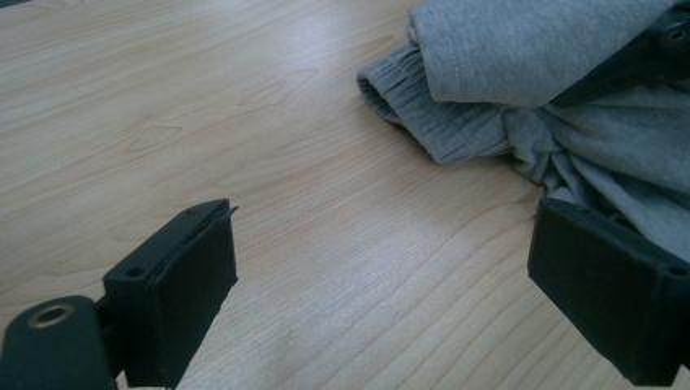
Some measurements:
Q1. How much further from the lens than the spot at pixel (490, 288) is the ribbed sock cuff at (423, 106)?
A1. about 1.2 inches

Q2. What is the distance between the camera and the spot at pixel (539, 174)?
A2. about 7.9 inches

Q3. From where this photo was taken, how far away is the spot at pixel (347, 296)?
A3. about 6.4 inches

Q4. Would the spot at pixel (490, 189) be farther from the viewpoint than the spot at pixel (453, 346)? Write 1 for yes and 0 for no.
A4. 1

